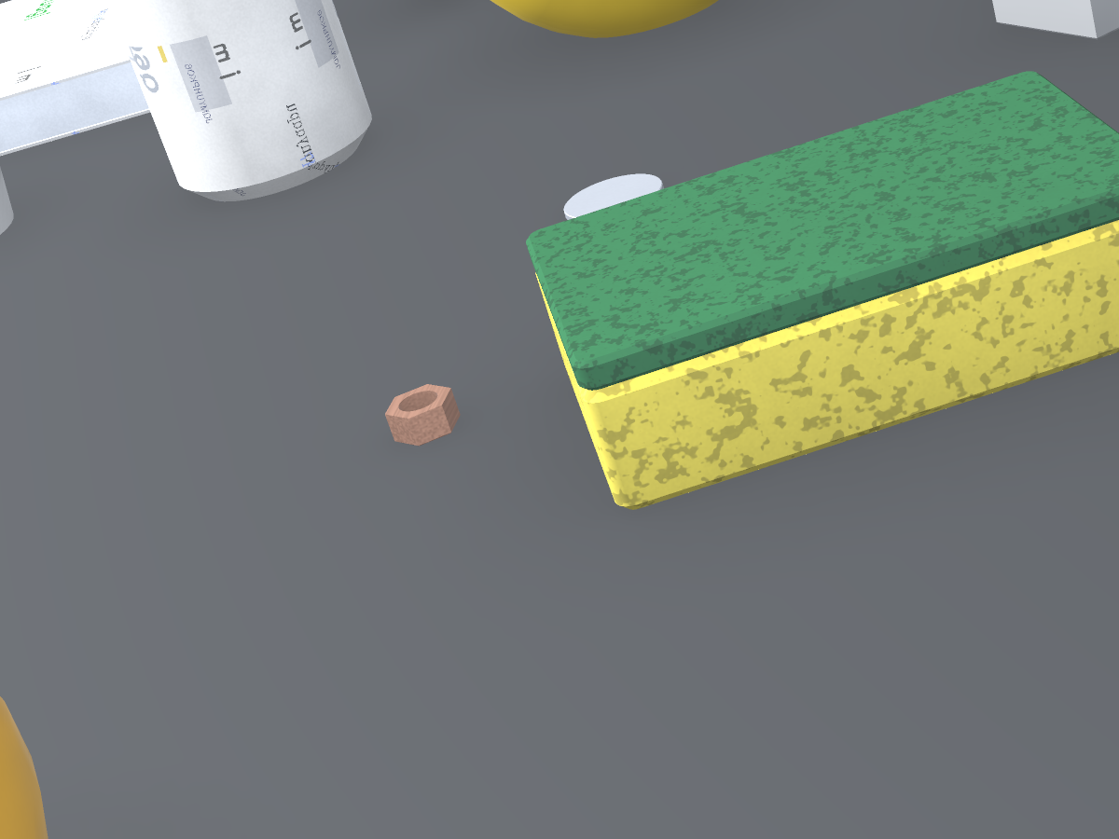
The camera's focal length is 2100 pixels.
Question: In terms of distance to the camera, which is greater: the sponge at <837, 286> or the nut at <422, 415>?
Answer: the nut

Question: In terms of distance to the camera, which is greater: pixel <611, 419> or pixel <404, 182>?
Answer: pixel <404, 182>

Question: Looking at this photo, what's the depth of pixel <617, 447>, in m?
Answer: ~0.374 m

Question: How much is the distance from the sponge at <837, 286> to pixel <683, 221>, in m?
Answer: ~0.053 m

Question: Compute the depth of pixel <838, 269> in camera coordinates. Report lengths in m.
Answer: ~0.371 m

Question: Estimate, in the real 3D scene, the distance from the nut at <422, 415> to pixel <404, 182>. Report lengths in m.
Answer: ~0.169 m

Question: Report the depth value at pixel <559, 495>. Report lengths in m.
Answer: ~0.395 m

Question: Estimate the camera's range to pixel <683, 221>. Report lengths in m.
Answer: ~0.412 m

